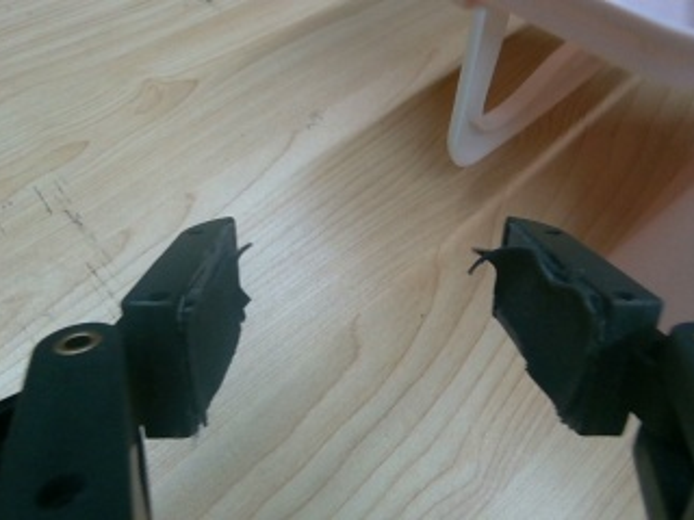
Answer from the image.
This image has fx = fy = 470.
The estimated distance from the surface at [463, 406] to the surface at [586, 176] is 0.154 m.
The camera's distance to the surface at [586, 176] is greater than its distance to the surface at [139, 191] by 0.044 m.
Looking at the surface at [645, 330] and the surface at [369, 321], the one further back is the surface at [369, 321].
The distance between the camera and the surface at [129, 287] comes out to 0.195 m.
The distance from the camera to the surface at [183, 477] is 0.164 m.
